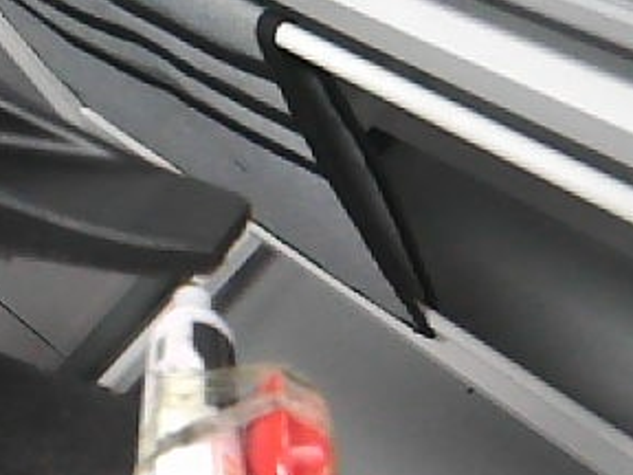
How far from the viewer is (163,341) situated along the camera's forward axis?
0.483 ft

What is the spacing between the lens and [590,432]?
610 millimetres

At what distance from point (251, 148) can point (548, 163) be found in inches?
10.39

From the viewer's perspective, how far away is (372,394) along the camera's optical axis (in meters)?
1.211

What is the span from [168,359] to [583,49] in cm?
20.9

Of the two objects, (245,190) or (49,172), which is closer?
(49,172)

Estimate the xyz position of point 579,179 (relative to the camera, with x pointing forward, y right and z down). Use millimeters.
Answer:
(371, 86, -19)

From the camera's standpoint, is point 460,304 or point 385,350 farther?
point 385,350

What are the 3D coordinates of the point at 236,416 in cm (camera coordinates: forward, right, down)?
(12.2, -0.9, 2.0)

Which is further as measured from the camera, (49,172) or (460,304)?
(460,304)

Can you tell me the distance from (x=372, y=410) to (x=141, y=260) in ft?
3.500

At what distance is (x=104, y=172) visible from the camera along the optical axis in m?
0.161

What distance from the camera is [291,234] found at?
29.20 inches

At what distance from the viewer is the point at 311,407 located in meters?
0.122

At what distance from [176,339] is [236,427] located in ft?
0.091

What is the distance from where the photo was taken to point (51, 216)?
0.500 ft

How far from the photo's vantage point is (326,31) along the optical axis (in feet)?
1.467

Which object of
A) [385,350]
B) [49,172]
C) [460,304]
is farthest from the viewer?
[385,350]

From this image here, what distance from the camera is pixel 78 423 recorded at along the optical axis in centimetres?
17.4

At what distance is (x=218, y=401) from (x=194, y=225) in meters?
0.036

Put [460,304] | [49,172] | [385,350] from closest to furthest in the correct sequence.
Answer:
1. [49,172]
2. [460,304]
3. [385,350]

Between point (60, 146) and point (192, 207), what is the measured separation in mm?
25

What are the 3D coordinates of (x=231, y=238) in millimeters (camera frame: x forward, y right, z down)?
(157, -12, 0)
